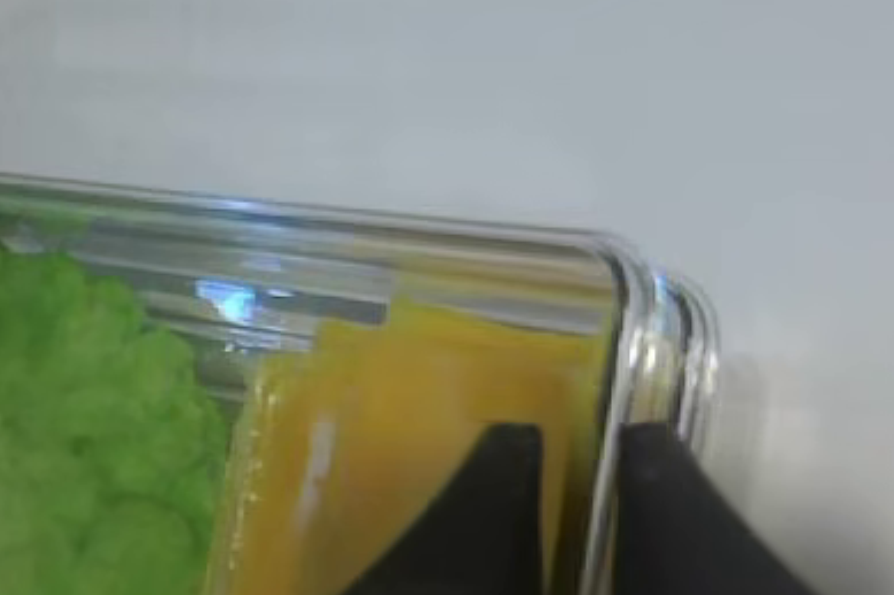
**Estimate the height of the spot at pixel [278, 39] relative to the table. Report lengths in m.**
0.000

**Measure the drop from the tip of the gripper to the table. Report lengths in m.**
0.077

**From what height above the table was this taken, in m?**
0.191

